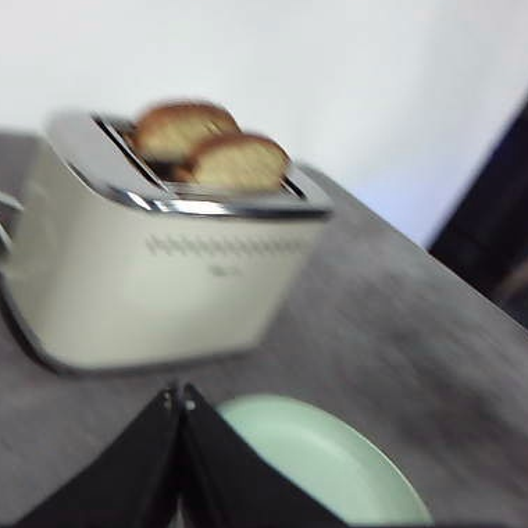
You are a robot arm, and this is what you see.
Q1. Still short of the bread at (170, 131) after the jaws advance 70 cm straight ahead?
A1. no

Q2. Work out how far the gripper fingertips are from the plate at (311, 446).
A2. 44.8 cm

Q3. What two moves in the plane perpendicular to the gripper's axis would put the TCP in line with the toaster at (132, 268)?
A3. 3.3 cm to the left and 8.1 cm down

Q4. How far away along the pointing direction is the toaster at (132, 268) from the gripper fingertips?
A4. 31.2 cm

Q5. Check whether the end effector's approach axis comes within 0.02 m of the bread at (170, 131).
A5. yes

